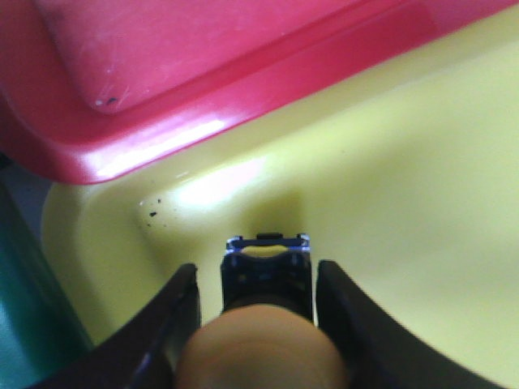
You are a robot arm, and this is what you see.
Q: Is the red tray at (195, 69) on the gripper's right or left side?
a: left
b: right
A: a
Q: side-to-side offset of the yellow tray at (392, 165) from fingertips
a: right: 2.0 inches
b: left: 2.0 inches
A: a
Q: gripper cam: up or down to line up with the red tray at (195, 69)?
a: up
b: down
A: a
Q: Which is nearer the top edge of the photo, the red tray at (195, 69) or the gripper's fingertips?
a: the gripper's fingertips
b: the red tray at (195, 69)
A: b
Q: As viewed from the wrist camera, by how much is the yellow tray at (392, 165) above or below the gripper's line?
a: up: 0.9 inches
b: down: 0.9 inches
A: a
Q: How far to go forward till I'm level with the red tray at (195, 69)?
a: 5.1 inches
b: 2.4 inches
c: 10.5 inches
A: b
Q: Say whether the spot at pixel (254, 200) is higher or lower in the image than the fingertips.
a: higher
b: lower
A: a
